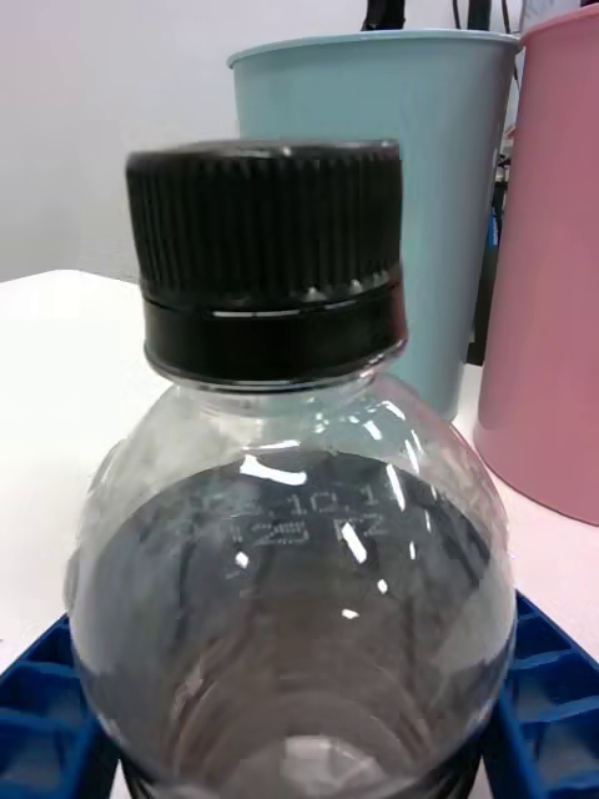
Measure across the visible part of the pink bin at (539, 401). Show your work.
Physical size ~ 22.4 cm
Opposite edges: (537, 26), (537, 499)
Size in pixels = 499 - 26 = 473 px
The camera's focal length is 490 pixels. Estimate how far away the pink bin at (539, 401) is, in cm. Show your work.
Distance from the camera = focal length * physical size / size in pixels = 490 * 22.4 / 473 = 23.2 cm
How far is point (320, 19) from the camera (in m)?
1.745
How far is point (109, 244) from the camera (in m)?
1.383
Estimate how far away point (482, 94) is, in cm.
23.1
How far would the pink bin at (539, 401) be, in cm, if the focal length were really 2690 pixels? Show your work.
Distance from the camera = focal length * physical size / size in pixels = 2690 * 22.4 / 473 = 127.4 cm
